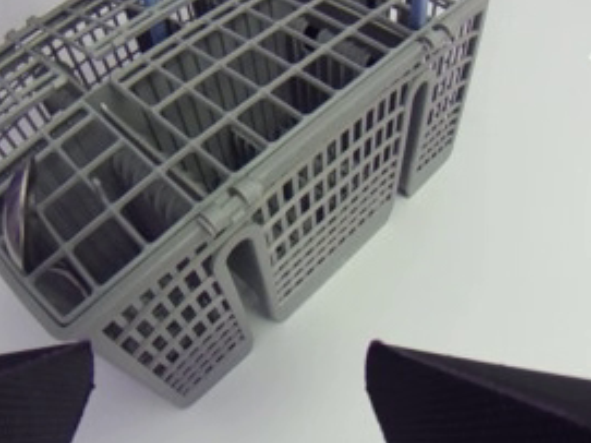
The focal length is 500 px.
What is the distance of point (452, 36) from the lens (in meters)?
0.170

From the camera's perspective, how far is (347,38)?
16.6cm

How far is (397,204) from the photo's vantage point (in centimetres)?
27.0

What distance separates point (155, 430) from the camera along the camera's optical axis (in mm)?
212

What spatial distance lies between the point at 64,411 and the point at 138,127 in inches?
4.02

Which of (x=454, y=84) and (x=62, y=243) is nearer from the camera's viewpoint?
(x=62, y=243)

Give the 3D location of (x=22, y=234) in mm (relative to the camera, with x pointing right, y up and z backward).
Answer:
(-67, -3, -110)

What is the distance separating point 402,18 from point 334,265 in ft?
0.390

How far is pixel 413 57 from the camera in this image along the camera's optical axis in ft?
0.526

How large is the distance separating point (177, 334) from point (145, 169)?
0.195ft

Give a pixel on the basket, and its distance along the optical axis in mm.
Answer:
(214, 166), 138 mm

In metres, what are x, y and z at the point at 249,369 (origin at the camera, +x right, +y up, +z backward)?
(-0.021, -0.070, -0.227)

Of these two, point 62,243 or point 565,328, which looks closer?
point 62,243

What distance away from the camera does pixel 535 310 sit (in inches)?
9.13

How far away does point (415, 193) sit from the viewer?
274 millimetres

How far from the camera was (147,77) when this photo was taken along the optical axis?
16.2 centimetres

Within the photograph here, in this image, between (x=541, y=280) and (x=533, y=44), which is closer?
(x=541, y=280)

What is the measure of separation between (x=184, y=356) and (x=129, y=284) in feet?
0.214
